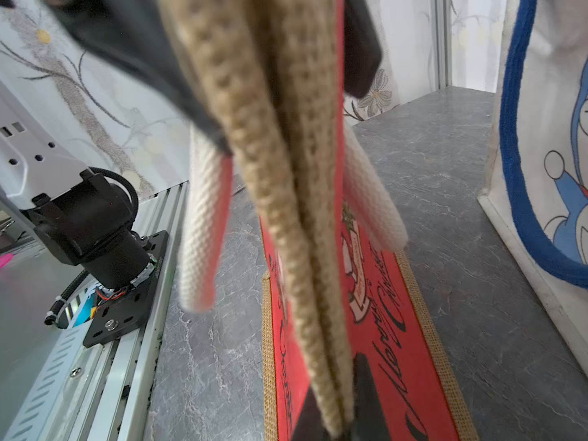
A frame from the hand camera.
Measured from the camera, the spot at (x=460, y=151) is 0.427 meters away.
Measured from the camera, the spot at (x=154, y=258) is 0.466 meters away.
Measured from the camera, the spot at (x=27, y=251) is 0.712 meters away.
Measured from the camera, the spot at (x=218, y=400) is 0.263 meters away.
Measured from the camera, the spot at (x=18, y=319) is 0.496 meters away.
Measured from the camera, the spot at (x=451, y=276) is 0.260 meters away.
